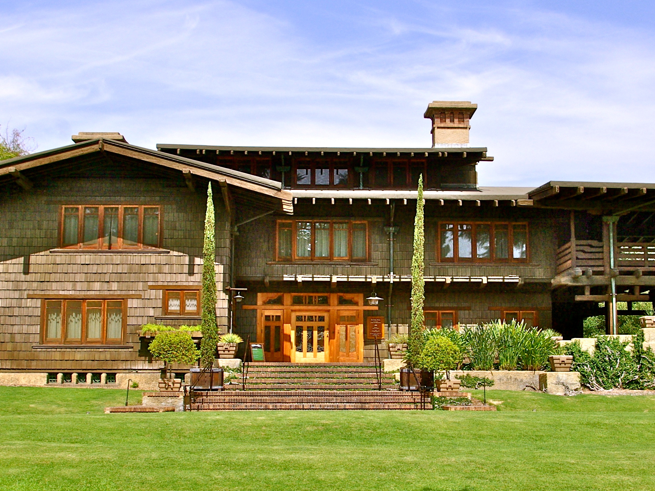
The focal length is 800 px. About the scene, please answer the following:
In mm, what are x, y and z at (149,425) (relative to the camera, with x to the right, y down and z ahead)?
(-3605, 3649, 16325)

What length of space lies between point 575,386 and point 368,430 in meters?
9.21

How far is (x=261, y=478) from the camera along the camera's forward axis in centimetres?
1201

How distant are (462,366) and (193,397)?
28.2 ft

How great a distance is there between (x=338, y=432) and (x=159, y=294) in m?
11.7

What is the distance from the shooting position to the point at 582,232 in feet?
97.0

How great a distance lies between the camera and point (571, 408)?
19966 millimetres

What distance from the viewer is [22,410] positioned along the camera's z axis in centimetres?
2023

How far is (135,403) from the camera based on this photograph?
20.8 metres

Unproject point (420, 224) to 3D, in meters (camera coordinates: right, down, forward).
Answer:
(2.81, -0.62, 23.99)

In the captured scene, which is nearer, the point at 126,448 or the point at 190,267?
the point at 126,448

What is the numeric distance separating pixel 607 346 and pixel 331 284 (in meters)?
9.81

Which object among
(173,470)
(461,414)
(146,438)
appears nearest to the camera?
(173,470)

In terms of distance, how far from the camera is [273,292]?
28827 millimetres

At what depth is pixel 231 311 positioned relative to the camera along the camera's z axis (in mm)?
27003

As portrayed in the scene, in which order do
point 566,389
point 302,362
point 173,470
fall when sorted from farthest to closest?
point 302,362
point 566,389
point 173,470

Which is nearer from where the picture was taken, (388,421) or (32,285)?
(388,421)

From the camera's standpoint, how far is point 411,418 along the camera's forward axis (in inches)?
685

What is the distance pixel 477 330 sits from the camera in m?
25.4

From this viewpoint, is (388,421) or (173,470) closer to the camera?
(173,470)

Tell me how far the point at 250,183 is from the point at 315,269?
4.68 m

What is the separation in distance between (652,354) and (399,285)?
8.94 meters

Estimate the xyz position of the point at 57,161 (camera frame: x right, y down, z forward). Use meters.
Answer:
(-8.47, -2.63, 25.58)
